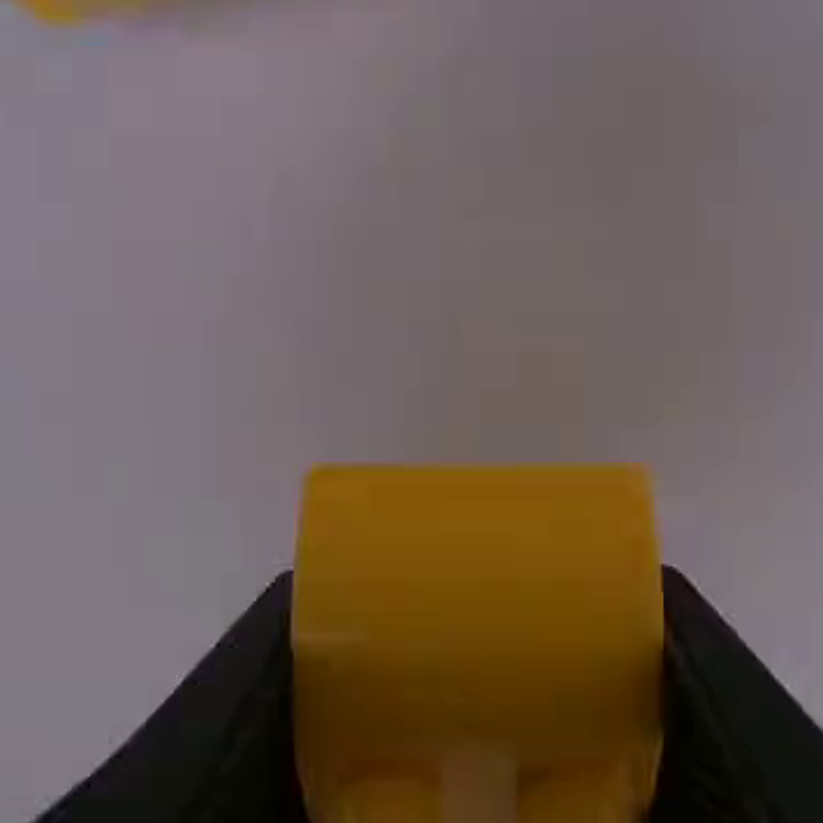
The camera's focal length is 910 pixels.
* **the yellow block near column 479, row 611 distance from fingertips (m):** 0.018
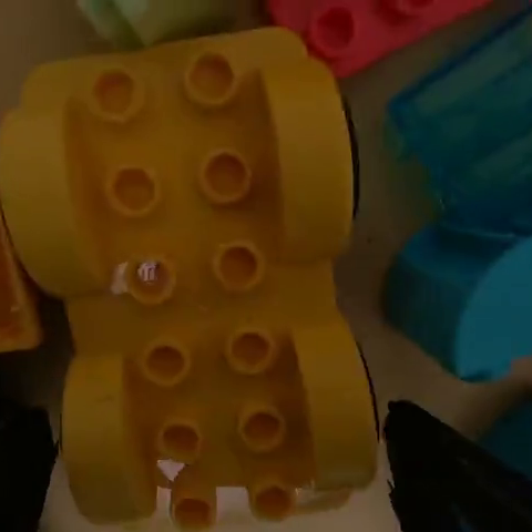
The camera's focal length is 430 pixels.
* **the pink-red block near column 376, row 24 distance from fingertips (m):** 0.088
